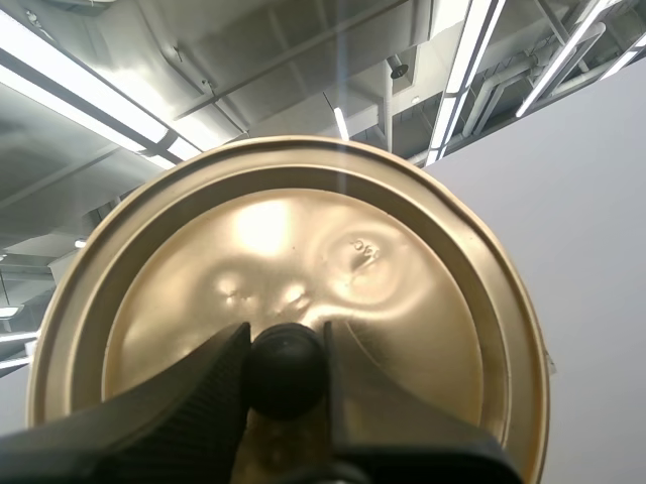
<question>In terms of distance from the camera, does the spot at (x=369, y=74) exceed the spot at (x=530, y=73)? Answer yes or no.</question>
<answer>no</answer>
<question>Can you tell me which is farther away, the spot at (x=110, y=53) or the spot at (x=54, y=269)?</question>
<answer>the spot at (x=54, y=269)</answer>
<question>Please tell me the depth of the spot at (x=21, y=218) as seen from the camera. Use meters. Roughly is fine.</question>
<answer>2.4 metres</answer>
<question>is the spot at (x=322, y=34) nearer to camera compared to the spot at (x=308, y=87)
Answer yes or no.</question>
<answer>yes</answer>
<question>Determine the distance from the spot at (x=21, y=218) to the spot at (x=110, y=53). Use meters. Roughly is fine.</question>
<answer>1.4 metres</answer>
